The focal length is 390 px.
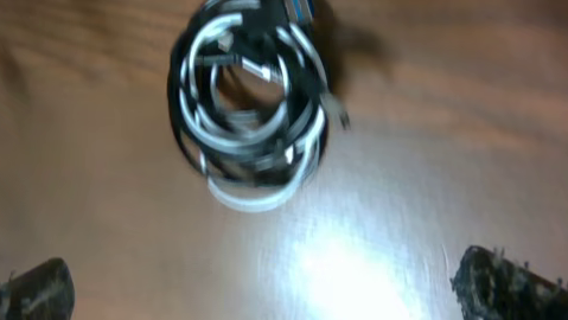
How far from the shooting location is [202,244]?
0.255 meters

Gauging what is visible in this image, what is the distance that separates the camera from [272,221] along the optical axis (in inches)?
9.02

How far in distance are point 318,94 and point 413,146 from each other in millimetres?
53

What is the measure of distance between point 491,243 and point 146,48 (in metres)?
0.221

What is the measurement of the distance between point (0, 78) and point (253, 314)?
11.15 inches

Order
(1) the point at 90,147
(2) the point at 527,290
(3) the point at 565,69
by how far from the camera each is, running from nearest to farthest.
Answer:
(2) the point at 527,290 → (3) the point at 565,69 → (1) the point at 90,147

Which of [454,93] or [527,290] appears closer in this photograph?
[527,290]

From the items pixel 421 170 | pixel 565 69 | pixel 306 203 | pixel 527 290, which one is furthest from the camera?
pixel 306 203

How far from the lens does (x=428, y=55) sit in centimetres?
17.8

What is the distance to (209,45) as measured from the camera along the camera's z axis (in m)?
0.191

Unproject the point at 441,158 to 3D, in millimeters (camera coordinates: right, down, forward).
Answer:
(73, -1, 186)

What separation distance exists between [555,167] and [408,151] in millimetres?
58

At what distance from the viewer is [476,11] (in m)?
0.168

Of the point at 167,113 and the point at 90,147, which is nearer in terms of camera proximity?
the point at 167,113

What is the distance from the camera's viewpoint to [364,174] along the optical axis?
0.661 ft

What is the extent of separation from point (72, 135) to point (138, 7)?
0.115 metres

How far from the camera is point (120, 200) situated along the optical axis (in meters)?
0.277

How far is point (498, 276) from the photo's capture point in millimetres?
83

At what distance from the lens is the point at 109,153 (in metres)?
0.271

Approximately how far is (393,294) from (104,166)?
21.2 cm

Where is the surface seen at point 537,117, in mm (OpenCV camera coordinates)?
(105, -18, 168)

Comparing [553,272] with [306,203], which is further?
[306,203]

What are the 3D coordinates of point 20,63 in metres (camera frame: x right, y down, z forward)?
(-0.212, -0.078, 0.291)
